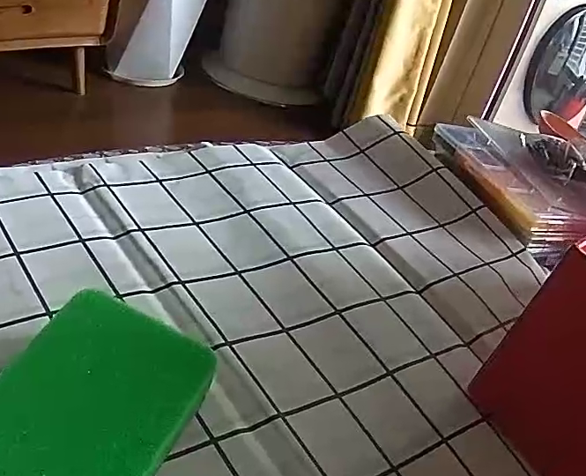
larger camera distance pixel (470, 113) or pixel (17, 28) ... pixel (470, 113)
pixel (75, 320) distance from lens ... 0.3 m
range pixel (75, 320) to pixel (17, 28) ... 1.3 m
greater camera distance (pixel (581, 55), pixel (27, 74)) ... pixel (581, 55)
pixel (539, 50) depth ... 1.9 m
